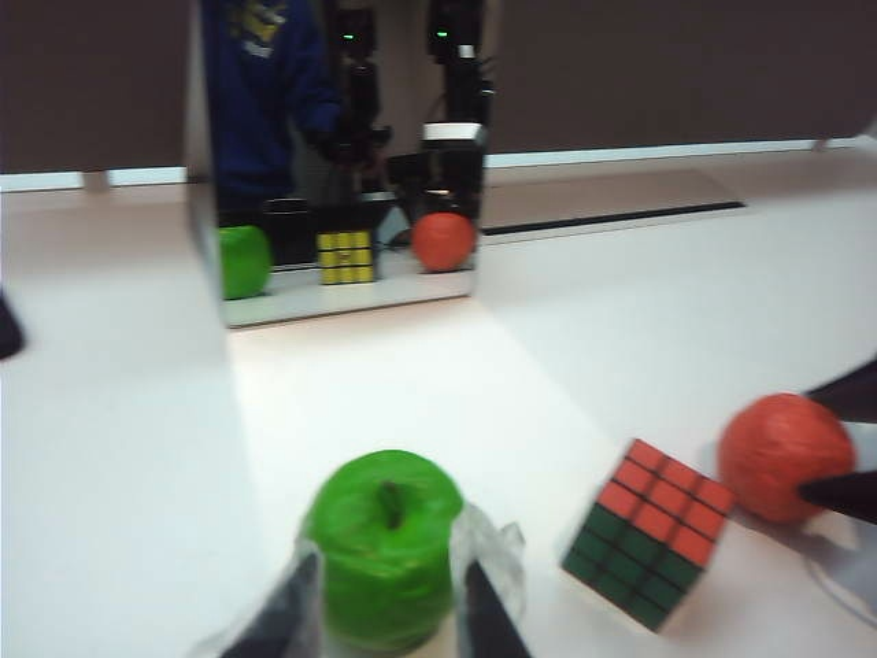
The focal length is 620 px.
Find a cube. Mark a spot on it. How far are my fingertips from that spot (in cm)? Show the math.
Where the fingertips would meet: at (389, 579), depth ~ 9.5 cm
Cube: at (640, 551), depth ~ 29.4 cm
Forward = object depth - fingertip depth = 29.4 - 9.5 = 19.9 cm
Right of the fingertips ~ 9.9 cm
Down from the fingertips ~ 6.6 cm
Distance = sqrt(forward**2 + right**2 + down**2) = sqrt(19.9**2 + 9.9**2 + 6.6**2) = 23.2 cm
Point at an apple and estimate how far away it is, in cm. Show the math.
Position in the image: (378, 520)
Edge pixels: (316, 542), (447, 557)
Apparent span = sqrt((447 - 316)**2 + (557 - 542)**2) = 132 px
Real span ~ 5.3 cm
Distance from the camera = focal length * real span / apparent span = 620 * 5.3 / 132 = 24.9 cm
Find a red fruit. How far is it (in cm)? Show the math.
Position in the image: (784, 442)
Edge pixels: (745, 507), (820, 406)
Apparent span = sqrt((820 - 745)**2 + (507 - 406)**2) = 126 px
Real span ~ 7.3 cm
Distance from the camera = focal length * real span / apparent span = 620 * 7.3 / 126 = 35.9 cm
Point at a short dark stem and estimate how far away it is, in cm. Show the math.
Position in the image: (388, 494)
Edge pixels: (385, 480), (397, 527)
Apparent span = sqrt((397 - 385)**2 + (527 - 480)**2) = 49 px
Real span ~ 2.0 cm
Distance from the camera = focal length * real span / apparent span = 620 * 2.0 / 49 = 25.3 cm
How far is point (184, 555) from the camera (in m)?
0.303
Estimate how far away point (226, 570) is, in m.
0.301
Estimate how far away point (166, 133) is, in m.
0.530
